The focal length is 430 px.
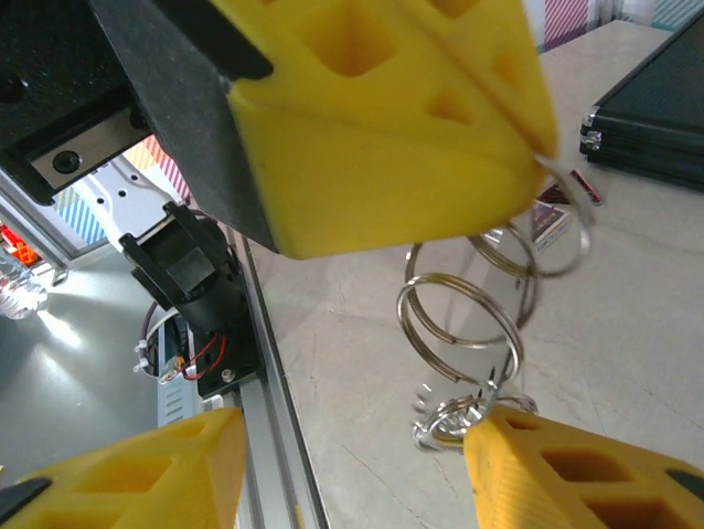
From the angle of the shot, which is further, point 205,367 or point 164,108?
point 205,367

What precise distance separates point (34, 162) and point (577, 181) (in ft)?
1.675

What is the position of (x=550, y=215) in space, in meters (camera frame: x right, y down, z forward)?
(0.200, -0.049, 0.439)

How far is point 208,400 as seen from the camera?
425 mm

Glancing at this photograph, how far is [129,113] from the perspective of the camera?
0.321 feet

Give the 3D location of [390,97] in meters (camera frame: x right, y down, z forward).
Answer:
(0.004, -0.019, 0.051)

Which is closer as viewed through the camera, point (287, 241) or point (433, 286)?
point (287, 241)

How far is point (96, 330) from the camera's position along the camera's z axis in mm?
554

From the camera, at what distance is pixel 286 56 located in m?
0.049

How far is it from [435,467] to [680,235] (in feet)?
1.017

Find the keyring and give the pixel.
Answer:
(455, 284)

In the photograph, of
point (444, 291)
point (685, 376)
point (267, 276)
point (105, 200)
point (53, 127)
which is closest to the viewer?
point (53, 127)

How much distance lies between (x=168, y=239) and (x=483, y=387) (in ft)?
0.992

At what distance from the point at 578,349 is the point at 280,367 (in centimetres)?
27.0

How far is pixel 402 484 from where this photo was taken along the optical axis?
0.321 m

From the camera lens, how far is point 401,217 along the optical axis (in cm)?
6.1

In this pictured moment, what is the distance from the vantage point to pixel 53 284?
0.666m

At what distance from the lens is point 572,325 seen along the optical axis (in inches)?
14.59
